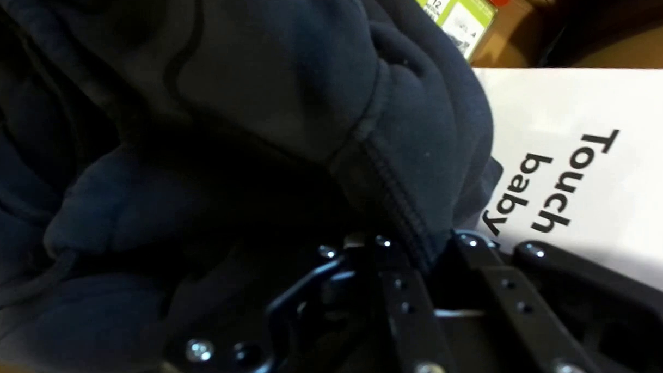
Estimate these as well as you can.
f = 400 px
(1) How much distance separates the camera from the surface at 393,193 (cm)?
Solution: 12.6 centimetres
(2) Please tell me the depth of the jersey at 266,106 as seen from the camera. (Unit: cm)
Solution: 13.1 centimetres
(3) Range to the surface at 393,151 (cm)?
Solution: 12.4 centimetres
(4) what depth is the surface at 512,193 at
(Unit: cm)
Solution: 30.1 centimetres
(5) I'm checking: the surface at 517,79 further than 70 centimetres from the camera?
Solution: no
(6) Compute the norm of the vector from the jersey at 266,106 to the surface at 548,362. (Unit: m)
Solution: 0.102 metres
